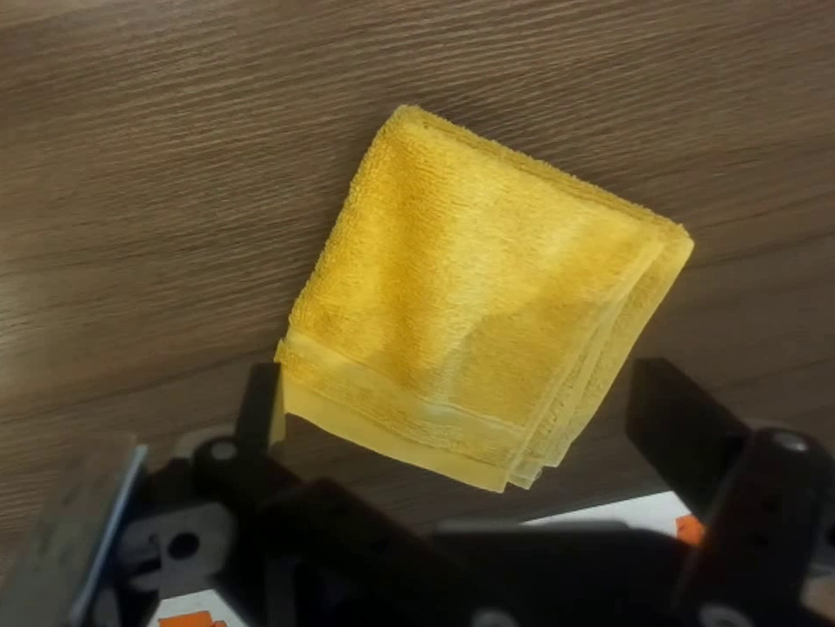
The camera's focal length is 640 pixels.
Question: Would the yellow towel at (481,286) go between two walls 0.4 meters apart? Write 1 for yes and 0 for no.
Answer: 1

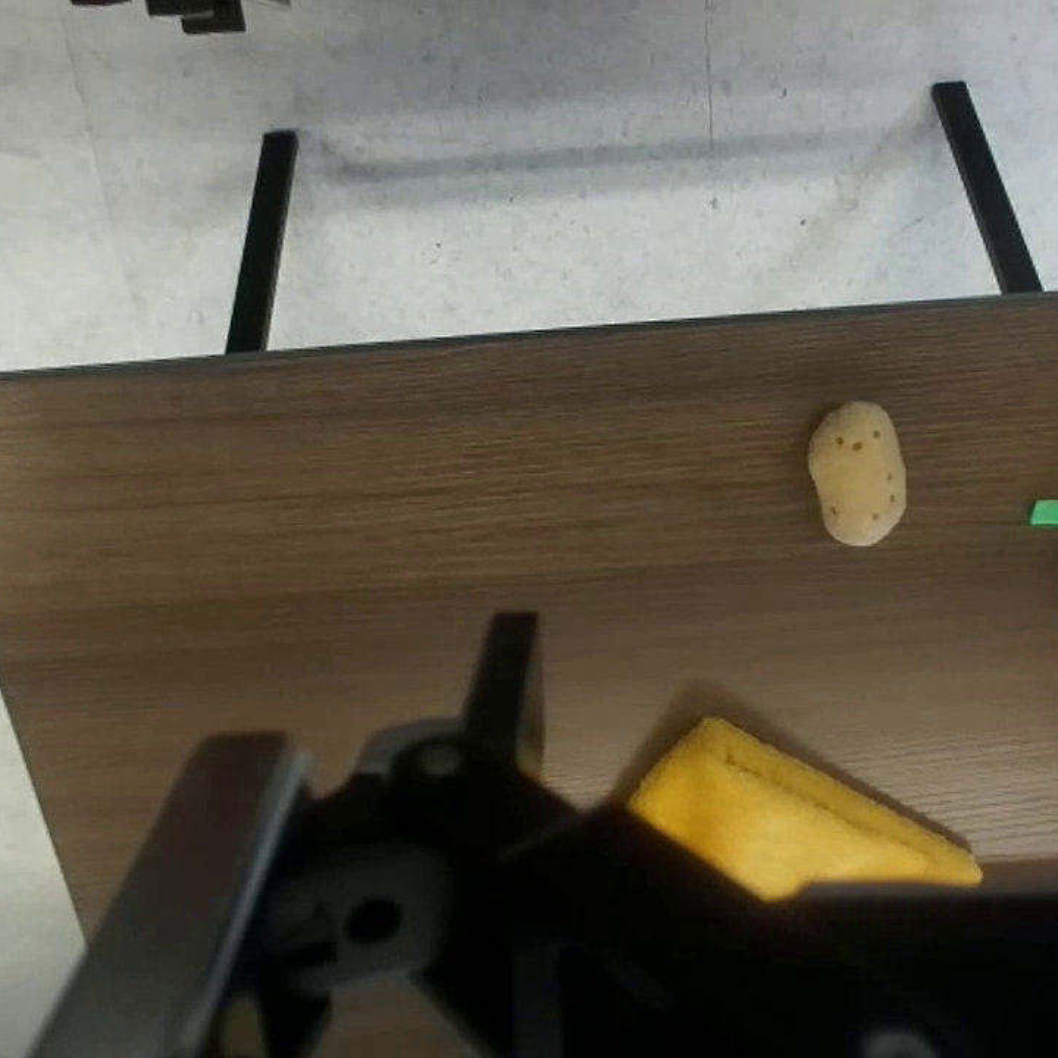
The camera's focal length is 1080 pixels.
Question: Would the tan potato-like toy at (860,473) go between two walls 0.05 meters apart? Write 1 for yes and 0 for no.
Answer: 1

